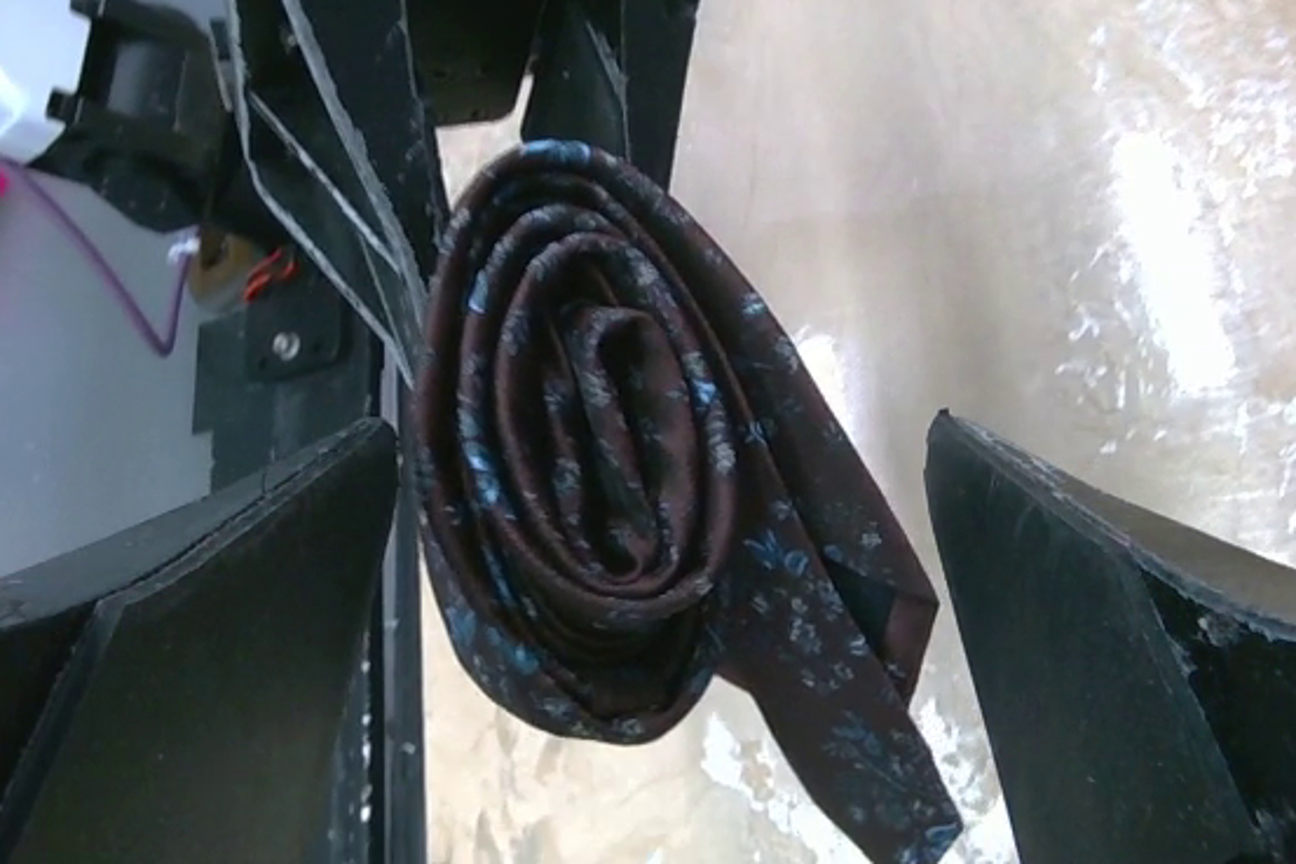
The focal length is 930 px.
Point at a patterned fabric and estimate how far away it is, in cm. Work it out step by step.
Pixel: (655, 513)
Endpoints: (462, 661), (845, 436)
Size in pixels = √((845 − 462)² + (661 − 436)²) = 444 px
Actual size ≈ 7.1 cm
Distance = focal length × actual size / size in pixels = 930 × 7.1 / 444 = 14.9 cm
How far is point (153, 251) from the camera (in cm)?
56.7
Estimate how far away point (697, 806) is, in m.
0.334
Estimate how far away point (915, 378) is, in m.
0.338
